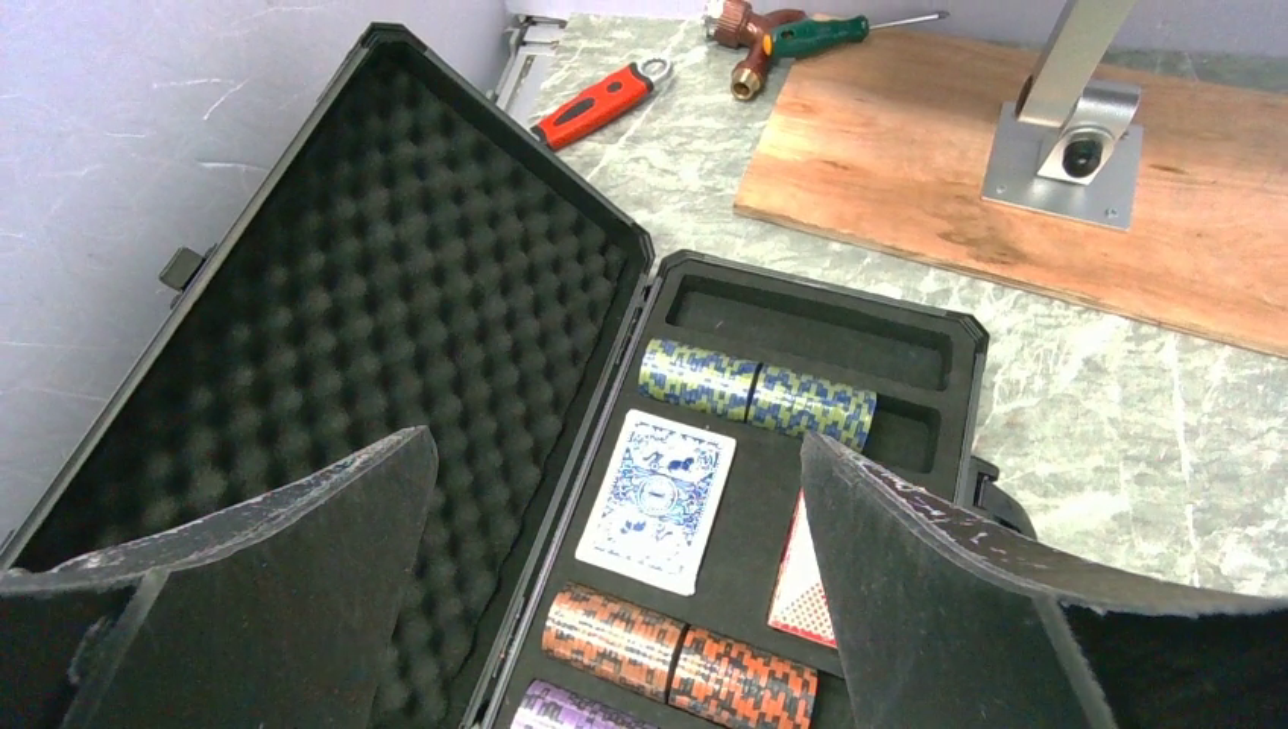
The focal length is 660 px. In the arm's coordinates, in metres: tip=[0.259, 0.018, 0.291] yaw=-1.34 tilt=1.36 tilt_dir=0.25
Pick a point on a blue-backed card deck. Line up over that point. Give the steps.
Blue-backed card deck: at (650, 523)
Spot straight below the gripper: (664, 595)
Error right in the picture ~ -0.007 m
Error up in the picture ~ 0.038 m
Picture right, in the arm's axes = (cos(yaw), sin(yaw)) = (cos(-1.34), sin(-1.34)) = (0.229, -0.973)
Picture up, in the arm's axes = (-sin(yaw), cos(yaw)) = (0.973, 0.229)
Move = error right * picture right + error up * picture up = -0.007 * (0.229, -0.973) + 0.038 * (0.973, 0.229) = (0.035, 0.016) m
Goal = tip + move = (0.259, 0.018) + (0.035, 0.016) = (0.294, 0.034) m
Length of the move = sqrt(0.035**2 + 0.016**2) = 0.038 m
Lined up before moving (within 0.02 m)? 0.038 >= 0.02, so no
